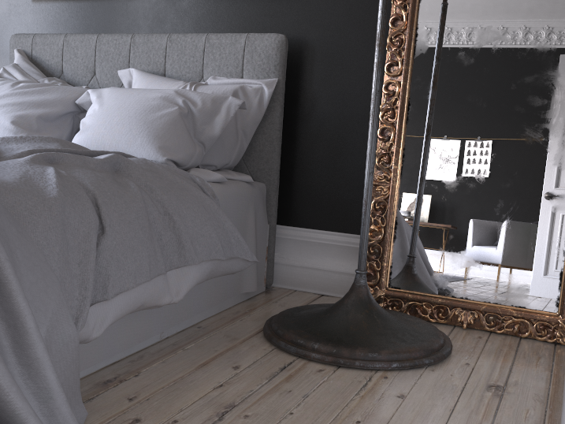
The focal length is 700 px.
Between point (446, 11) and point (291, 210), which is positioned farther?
point (291, 210)

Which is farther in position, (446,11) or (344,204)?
(344,204)

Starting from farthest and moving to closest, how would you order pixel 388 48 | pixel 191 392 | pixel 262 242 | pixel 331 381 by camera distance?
pixel 262 242 > pixel 388 48 > pixel 331 381 > pixel 191 392

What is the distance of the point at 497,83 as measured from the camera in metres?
3.11

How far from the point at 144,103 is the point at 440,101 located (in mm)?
1341

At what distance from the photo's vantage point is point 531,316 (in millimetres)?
3033

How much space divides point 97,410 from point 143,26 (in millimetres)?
2518

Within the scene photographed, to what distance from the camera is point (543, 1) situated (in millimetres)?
3038

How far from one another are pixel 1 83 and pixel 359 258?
2.12 meters

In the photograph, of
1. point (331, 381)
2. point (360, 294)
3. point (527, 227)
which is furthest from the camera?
point (527, 227)

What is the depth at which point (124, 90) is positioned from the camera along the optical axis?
130 inches

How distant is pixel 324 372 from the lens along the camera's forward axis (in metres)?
2.47

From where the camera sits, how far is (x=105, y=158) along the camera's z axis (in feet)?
8.30

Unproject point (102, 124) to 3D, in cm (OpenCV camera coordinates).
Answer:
(-82, -40, 314)

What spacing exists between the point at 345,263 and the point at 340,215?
0.81ft

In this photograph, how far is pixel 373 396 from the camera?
89.6 inches

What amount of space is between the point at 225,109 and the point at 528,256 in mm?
1489

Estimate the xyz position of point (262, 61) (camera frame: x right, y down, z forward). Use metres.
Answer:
(-0.10, -0.75, 3.48)

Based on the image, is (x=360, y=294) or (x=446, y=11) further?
(x=446, y=11)

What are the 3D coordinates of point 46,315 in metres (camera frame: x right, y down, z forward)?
(-0.60, 0.27, 1.76)

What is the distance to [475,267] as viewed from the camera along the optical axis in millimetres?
3147

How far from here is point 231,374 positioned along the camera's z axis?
238 centimetres

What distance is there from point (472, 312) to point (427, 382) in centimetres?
78
